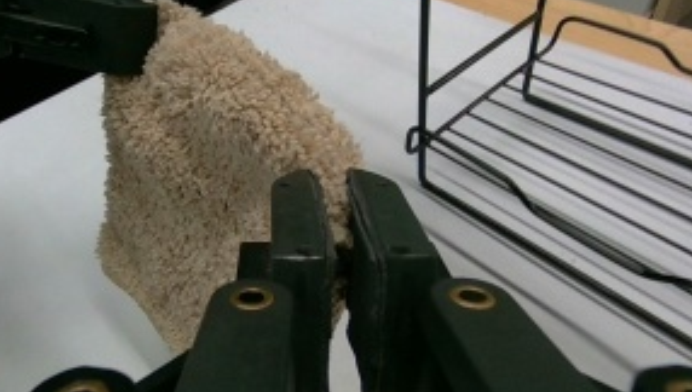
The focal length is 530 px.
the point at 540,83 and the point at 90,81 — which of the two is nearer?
the point at 540,83

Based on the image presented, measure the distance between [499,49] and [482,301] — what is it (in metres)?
0.369

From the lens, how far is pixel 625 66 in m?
0.381

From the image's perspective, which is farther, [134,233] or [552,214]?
[552,214]

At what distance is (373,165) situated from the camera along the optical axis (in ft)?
1.088

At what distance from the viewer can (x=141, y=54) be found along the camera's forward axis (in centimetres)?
15.8

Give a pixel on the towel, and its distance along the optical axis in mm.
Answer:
[221, 153], 137 mm

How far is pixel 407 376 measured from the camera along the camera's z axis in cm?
8.2

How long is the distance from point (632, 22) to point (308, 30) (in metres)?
0.264

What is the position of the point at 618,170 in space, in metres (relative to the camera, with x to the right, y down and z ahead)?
(0.153, -0.015, 0.317)

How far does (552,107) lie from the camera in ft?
1.157

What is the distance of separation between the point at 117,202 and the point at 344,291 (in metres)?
0.118

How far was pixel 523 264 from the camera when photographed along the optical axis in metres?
0.277

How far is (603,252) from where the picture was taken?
0.915ft

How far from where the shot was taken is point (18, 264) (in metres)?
0.295

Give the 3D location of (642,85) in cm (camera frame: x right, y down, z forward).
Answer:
(19.2, -7.3, 36.5)

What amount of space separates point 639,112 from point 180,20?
0.990 feet

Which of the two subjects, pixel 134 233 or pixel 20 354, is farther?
pixel 20 354
